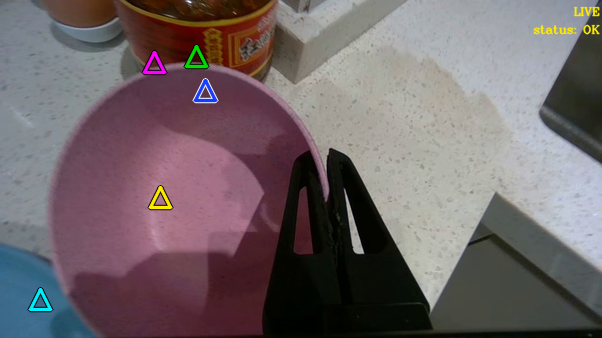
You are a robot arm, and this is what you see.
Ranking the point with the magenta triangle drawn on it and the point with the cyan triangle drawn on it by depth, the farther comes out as the point with the magenta triangle drawn on it.
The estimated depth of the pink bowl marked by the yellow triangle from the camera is 16 centimeters.
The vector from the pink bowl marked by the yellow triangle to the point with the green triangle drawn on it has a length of 8 centimeters.
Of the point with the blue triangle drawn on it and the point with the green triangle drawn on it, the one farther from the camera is the point with the green triangle drawn on it.
